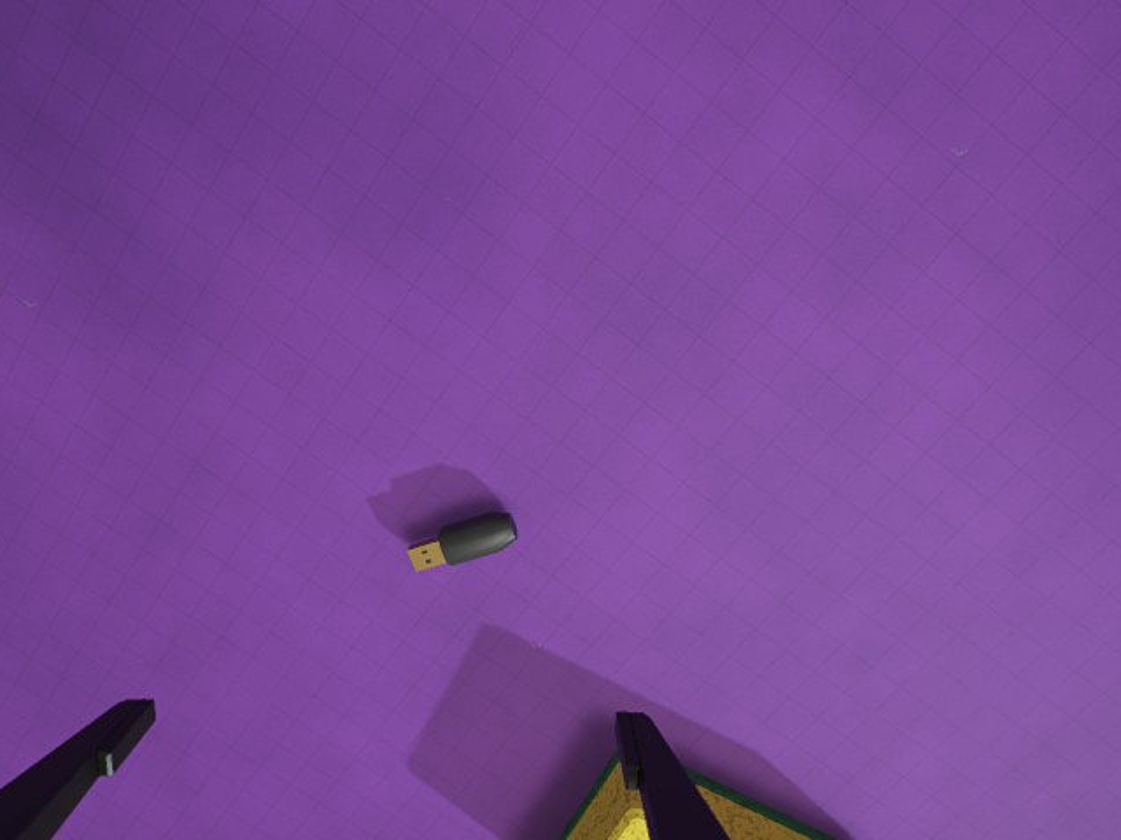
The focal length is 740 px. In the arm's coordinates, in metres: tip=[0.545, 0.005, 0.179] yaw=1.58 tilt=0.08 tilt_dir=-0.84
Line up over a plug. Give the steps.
Plug: at (465, 541)
Spot straight below the gripper: (470, 483)
Gap right in the picture ≈ 0.001 m
Gap up in the picture ≈ -0.015 m
Picture right, in the arm's axes = (cos(yaw), sin(yaw)) = (cos(1.58), sin(1.58)) = (-0.009, 1.000)
Picture up, in the arm's axes = (-sin(yaw), cos(yaw)) = (-1.000, -0.009)
Move = gap right · picture right + gap up · picture up = 0.001 · (-0.009, 1.000) + (-0.015) · (-1.000, -0.009) = (0.015, 0.001) m
New position = tip + move = (0.545, 0.005) + (0.015, 0.001) = (0.560, 0.006) m
Distance to move = √(0.015² + 0.001²) = 0.015 m
Lined up already (within 0.02 m)? 0.015 < 0.02, so yes
